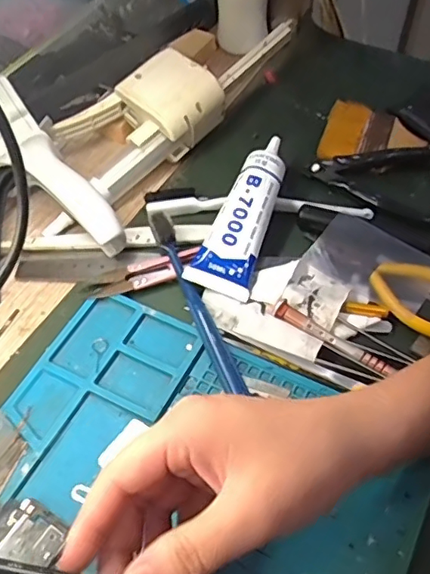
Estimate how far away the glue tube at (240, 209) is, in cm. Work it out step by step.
Endpoints: (276, 135), (214, 292)
True size ≈ 12.2 cm
Size in pixels = √((276 − 214)² + (292 − 135)²) = 169 px
Focal length ≈ 550 px
Distance = focal length × true size / size in pixels = 550 × 12.2 / 169 = 39.7 cm
